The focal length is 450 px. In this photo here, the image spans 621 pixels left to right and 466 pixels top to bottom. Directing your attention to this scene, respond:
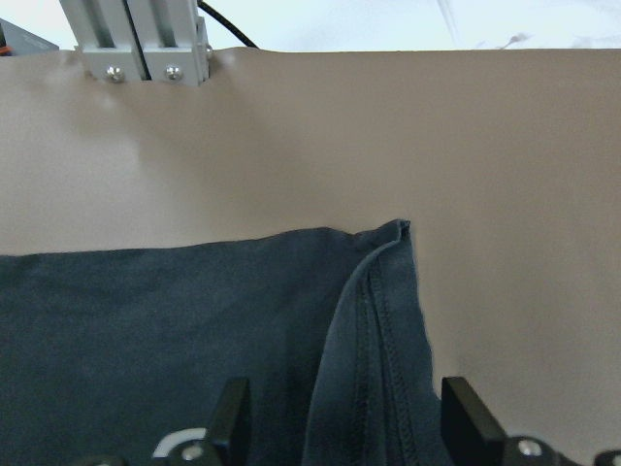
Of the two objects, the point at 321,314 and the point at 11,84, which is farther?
the point at 11,84

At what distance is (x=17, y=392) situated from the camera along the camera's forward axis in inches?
6.87

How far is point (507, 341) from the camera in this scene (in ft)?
0.652

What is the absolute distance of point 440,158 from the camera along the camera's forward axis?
0.255 meters

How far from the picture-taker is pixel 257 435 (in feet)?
0.556

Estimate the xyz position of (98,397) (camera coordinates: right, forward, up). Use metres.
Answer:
(-0.083, 0.175, -0.065)

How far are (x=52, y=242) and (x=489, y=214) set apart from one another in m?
0.219

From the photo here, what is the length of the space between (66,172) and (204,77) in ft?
0.320

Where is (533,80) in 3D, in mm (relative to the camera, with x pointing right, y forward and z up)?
(144, 291, 98)

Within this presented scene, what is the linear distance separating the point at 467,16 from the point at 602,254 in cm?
32.7

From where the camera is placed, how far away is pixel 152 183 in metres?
0.235

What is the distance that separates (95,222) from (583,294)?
23.9cm

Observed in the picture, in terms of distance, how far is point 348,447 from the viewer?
0.165m

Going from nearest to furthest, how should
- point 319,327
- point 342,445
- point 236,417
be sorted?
point 236,417
point 342,445
point 319,327

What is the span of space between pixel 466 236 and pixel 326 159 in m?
0.086

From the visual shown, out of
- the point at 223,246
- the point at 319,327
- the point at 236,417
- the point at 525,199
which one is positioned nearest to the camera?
the point at 236,417

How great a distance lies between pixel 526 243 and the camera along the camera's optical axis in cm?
22.6

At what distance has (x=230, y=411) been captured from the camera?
4.89 inches

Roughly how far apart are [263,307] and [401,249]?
72 millimetres

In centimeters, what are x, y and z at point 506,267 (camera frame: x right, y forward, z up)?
(9.5, 21.9, -1.8)

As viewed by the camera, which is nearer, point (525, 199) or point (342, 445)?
point (342, 445)

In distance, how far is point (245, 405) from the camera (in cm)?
13.7

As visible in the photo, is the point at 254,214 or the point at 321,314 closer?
the point at 321,314
